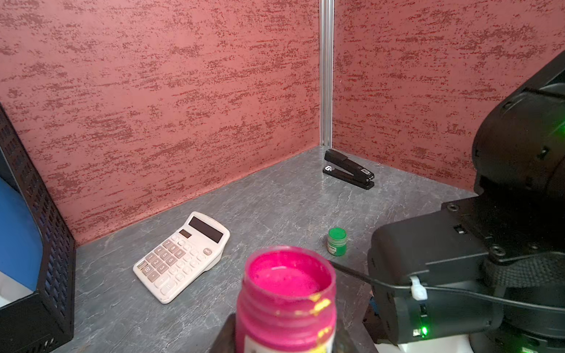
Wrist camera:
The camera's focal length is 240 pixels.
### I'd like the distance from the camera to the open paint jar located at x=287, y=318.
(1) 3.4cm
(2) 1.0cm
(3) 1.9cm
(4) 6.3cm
4

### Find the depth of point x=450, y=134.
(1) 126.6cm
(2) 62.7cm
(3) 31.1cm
2

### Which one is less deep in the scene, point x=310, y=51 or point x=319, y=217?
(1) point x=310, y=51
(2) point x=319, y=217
2

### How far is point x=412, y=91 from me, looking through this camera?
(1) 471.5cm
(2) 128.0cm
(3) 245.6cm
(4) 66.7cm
4

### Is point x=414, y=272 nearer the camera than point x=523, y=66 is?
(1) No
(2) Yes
2

